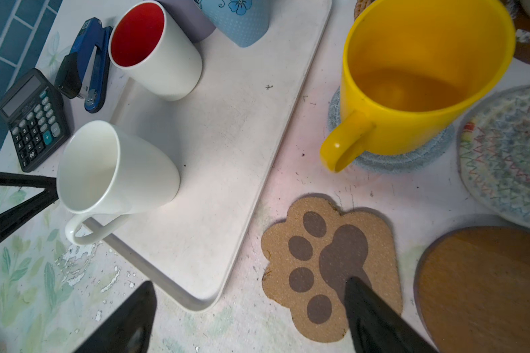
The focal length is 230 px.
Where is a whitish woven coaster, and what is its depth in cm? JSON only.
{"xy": [512, 153], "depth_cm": 18.1}
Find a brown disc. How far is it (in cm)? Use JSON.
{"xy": [494, 288], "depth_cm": 16.5}
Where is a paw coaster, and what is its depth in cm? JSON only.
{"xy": [331, 257], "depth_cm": 21.1}
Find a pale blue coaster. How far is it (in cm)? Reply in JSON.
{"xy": [401, 159], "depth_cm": 20.7}
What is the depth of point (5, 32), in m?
0.493
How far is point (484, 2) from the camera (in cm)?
12.4
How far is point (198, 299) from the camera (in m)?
0.251
